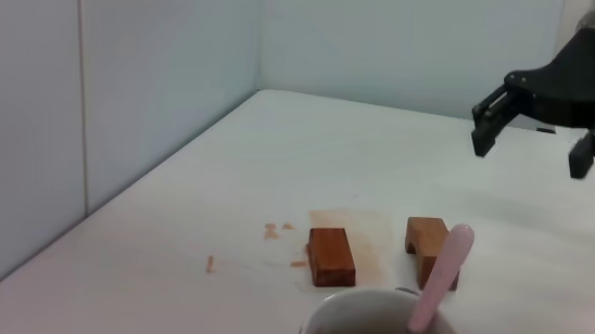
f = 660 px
If a portrait-mode effect kept the foreground crisp and blurred the background, which of the block at 330,259 or the cup would end up sharper?
the cup
Comparing closeness to the camera, which of these claims is accurate: the block at 330,259 is nearer or the cup is nearer?
the cup is nearer
